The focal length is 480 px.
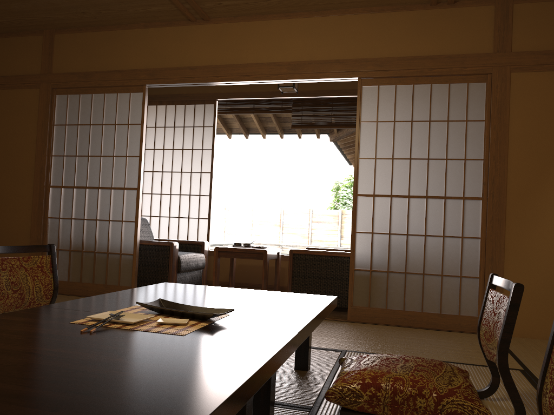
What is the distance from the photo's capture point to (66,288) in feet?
14.6

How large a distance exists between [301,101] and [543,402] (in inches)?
194

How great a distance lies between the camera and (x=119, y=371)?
1.06 metres

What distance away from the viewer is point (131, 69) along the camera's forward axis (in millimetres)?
4332

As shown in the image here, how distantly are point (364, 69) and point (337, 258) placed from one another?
157cm

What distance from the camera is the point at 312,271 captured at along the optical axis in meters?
4.21

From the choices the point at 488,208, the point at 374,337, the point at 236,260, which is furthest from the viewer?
the point at 236,260

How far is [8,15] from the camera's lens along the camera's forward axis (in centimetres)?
432

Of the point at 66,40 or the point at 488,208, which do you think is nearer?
the point at 488,208

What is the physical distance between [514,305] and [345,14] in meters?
2.97

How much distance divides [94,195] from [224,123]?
251 cm

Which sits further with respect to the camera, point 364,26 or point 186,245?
point 186,245

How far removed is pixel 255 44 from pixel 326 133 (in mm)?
3485

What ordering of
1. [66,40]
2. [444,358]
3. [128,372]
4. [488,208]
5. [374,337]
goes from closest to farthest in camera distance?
1. [128,372]
2. [444,358]
3. [374,337]
4. [488,208]
5. [66,40]

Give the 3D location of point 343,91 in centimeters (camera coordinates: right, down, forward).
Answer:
(76, -146, 553)

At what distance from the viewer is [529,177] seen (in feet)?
11.4

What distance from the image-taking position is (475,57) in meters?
3.60

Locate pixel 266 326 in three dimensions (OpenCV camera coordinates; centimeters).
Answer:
(-4, 37, 163)

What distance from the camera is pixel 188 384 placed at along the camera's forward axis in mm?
994

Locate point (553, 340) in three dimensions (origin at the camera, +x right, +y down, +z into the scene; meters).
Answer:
(0.70, 0.31, 1.21)

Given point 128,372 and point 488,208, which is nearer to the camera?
point 128,372

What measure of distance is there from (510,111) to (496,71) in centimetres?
31

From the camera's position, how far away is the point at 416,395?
169 centimetres
